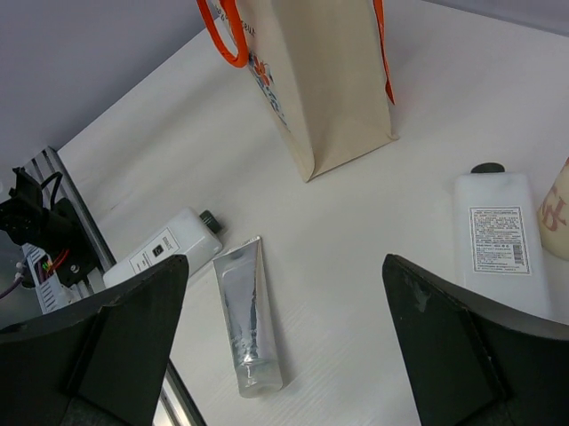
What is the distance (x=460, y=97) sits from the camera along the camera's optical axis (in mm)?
497

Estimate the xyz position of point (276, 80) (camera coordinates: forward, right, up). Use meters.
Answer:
(0.399, -0.013, 0.157)

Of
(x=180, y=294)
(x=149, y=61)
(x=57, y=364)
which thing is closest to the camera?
(x=57, y=364)

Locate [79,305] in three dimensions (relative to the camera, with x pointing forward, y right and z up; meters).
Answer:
(0.092, -0.056, -0.024)

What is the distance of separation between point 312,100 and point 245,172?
7.28 inches

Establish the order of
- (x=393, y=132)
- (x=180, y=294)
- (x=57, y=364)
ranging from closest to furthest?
(x=57, y=364), (x=180, y=294), (x=393, y=132)

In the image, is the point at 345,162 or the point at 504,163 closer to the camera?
the point at 504,163

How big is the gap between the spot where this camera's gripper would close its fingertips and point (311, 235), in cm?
32.1

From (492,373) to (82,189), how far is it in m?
0.759

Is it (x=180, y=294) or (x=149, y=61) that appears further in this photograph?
(x=149, y=61)

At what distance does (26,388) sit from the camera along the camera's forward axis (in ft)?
0.198

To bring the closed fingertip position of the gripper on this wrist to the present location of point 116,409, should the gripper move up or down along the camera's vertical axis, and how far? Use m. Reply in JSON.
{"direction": "down", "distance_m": 0.031}

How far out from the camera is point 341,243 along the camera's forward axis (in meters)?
0.449

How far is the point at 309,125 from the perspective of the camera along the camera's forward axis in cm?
44.2

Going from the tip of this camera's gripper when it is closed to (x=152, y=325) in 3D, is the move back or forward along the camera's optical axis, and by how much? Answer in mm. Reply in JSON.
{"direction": "back", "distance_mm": 37}

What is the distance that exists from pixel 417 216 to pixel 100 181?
581mm

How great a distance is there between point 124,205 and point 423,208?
0.496 metres

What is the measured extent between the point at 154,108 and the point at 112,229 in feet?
0.928

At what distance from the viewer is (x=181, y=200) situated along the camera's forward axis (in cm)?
57.8

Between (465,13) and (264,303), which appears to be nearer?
(264,303)

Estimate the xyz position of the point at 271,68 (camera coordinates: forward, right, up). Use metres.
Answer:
(0.388, -0.018, 0.166)

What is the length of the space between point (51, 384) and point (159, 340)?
0.054 metres

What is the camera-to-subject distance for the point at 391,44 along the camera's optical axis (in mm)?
593

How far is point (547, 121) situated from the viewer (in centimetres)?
43.7

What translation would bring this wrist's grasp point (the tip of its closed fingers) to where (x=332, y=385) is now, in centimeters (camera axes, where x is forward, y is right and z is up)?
(22.5, 5.0, -16.3)

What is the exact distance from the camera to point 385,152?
494 millimetres

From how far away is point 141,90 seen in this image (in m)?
0.779
